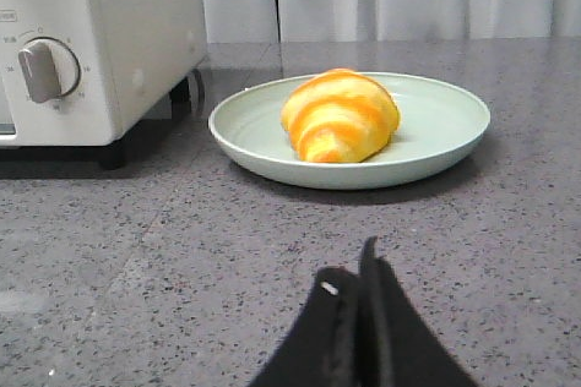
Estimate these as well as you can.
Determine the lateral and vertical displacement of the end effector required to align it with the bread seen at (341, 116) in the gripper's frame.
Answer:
0.7 centimeters left, then 4.8 centimeters down
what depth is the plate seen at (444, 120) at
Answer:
~46.0 centimeters
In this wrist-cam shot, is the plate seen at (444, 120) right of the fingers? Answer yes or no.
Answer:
yes
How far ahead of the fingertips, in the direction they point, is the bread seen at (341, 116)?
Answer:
~27.3 centimeters
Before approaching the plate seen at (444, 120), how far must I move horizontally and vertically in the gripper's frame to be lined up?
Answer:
7.1 centimeters right, then 7.2 centimeters down
